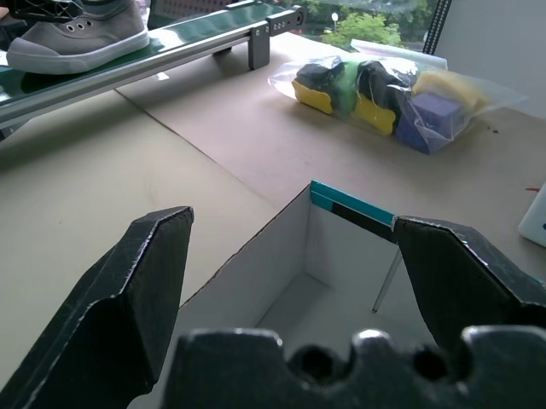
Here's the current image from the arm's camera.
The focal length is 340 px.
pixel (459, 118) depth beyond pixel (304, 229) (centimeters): 15.9
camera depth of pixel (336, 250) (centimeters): 23.7
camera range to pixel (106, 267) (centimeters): 6.3
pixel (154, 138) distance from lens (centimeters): 42.0
